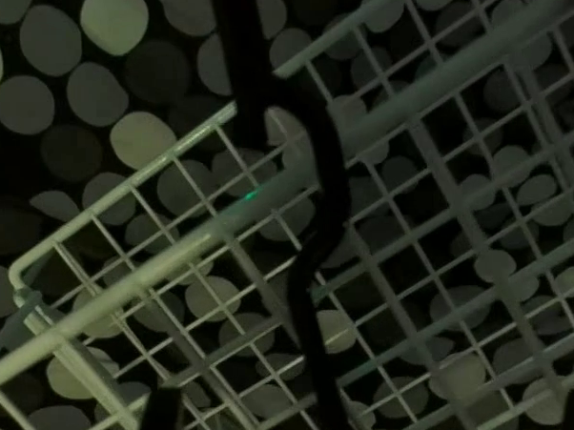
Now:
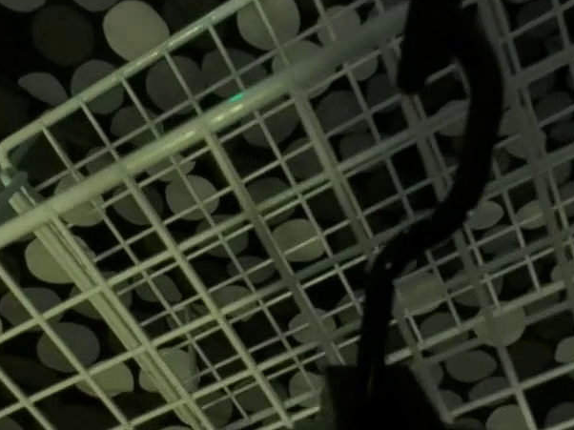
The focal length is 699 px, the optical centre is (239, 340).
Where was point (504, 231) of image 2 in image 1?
[549, 303]
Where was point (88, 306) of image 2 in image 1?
[114, 420]
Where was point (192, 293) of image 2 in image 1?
[221, 400]
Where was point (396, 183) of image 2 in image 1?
[426, 265]
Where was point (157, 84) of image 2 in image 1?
[169, 189]
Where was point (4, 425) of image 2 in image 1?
out of view
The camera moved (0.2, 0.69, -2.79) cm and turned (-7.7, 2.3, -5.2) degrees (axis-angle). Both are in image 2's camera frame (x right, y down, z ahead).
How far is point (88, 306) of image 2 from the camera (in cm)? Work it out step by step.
Match in image 1: (114, 420)
Lens distortion: small
With the camera's turn undone = (114, 420) rotated by (7.7, -2.3, 5.2) degrees = (83, 313)
Parallax in y = 313 - 306 = 7 px, too small to triangulate
Depth by eye ≈ 62.1 cm
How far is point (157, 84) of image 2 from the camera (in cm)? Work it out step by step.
Match in image 1: (169, 189)
Lens distortion: small
With the camera's turn undone = (169, 189) rotated by (7.7, -2.3, 5.2) degrees = (156, 79)
Parallax in y = 79 - 84 = -5 px, too small to triangulate
Depth by eye ≈ 51.7 cm
